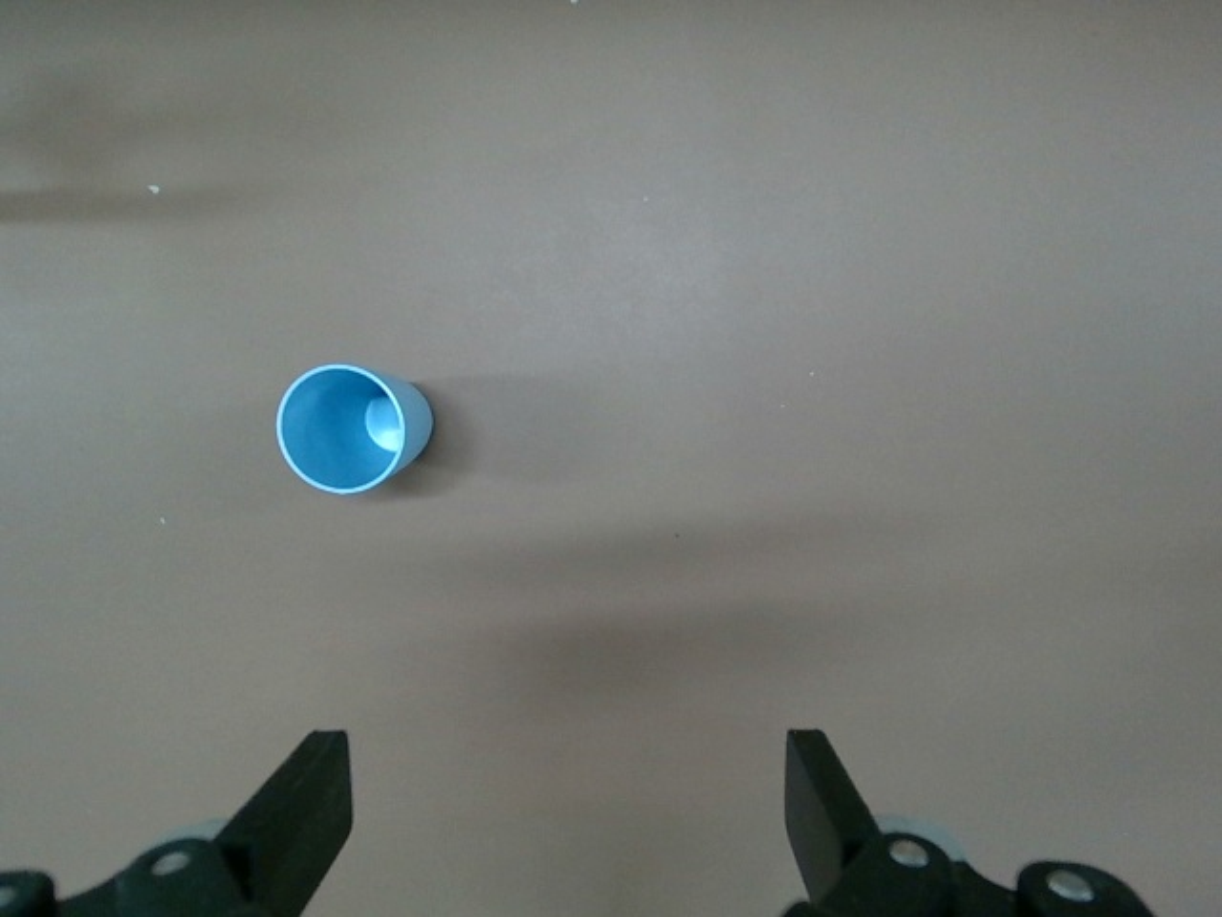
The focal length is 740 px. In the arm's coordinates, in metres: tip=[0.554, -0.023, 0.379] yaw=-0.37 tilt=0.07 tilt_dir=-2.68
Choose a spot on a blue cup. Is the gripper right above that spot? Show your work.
Blue cup: at (354, 425)
Spot straight below the gripper: (628, 477)
Gap right in the image ≈ -0.194 m
Gap up in the image ≈ 0.044 m
Image right, in the arm's axes = (cos(yaw), sin(yaw)) = (cos(-0.37), sin(-0.37)) = (0.932, -0.362)
Image up, in the arm's axes = (-sin(yaw), cos(yaw)) = (0.362, 0.932)
Move = gap right × image right + gap up × image up = -0.194 × (0.932, -0.362) + 0.044 × (0.362, 0.932) = (-0.165, 0.111) m
Target = tip + move = (0.554, -0.023) + (-0.165, 0.111) = (0.389, 0.088) m
Distance to move = √((-0.165)² + 0.111²) = 0.199 m
Lined up (within 0.02 m)? 0.199 ≥ 0.02, so no
